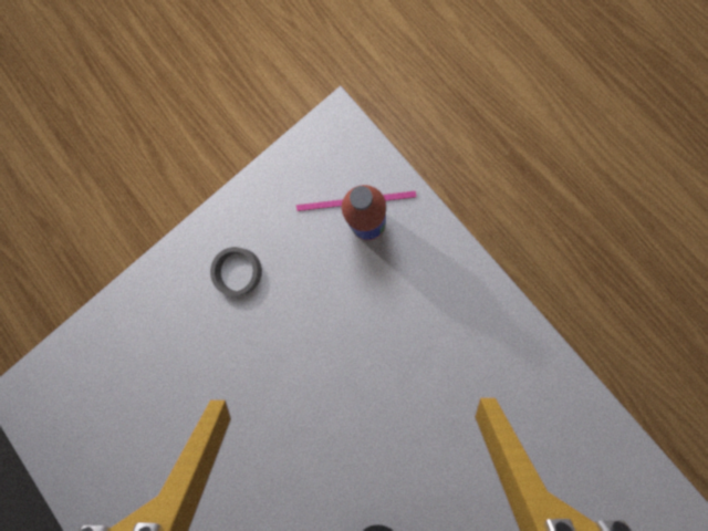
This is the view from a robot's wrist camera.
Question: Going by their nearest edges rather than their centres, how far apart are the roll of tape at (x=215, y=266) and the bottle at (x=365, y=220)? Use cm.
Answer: 19 centimetres

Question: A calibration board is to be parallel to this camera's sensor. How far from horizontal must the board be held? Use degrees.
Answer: 7 deg

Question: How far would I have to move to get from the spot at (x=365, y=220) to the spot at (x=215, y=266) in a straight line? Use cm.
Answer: 32 centimetres

